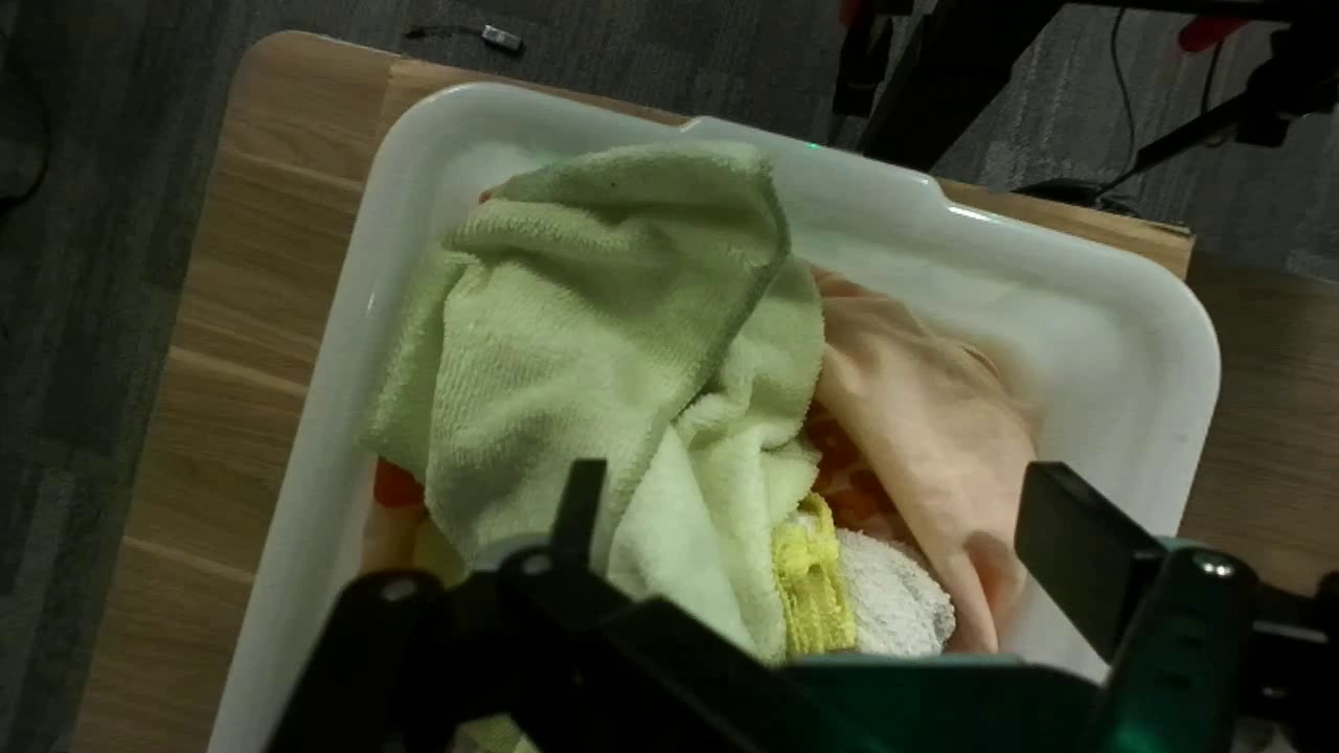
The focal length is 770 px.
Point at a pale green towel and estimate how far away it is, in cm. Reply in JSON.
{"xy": [617, 345], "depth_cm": 24.6}
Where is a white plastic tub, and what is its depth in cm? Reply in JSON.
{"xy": [345, 315], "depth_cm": 24.5}
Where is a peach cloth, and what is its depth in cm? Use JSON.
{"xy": [931, 408], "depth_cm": 26.3}
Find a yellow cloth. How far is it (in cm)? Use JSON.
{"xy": [815, 586], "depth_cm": 23.4}
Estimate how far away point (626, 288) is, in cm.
25.8
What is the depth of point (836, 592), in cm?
23.8
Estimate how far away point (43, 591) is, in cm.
143.3
